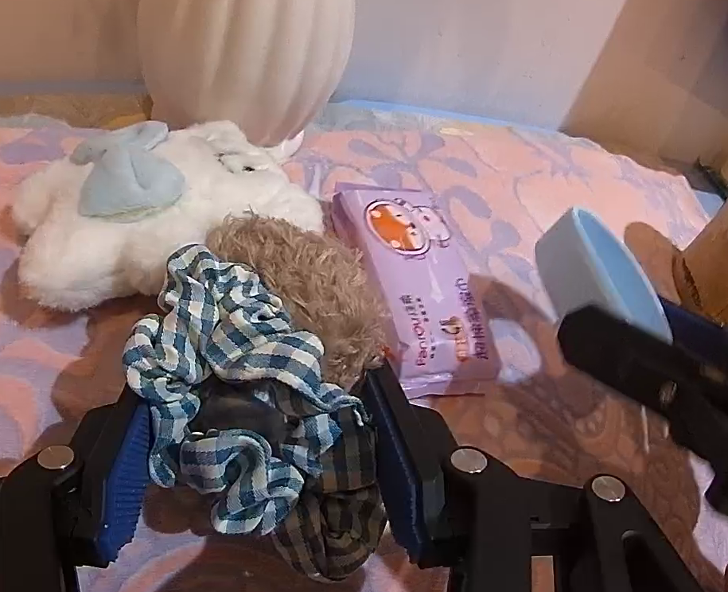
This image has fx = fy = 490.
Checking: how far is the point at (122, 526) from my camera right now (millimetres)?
71 mm.
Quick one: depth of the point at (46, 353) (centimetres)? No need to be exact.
The camera is 12 cm from the point at (46, 353).
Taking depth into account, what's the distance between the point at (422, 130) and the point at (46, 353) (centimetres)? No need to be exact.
Just about 23 cm.
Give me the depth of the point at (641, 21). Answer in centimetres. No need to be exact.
Estimated at 32 cm.
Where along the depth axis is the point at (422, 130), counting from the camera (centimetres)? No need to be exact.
Maybe 27 cm.
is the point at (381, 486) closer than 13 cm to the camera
Yes
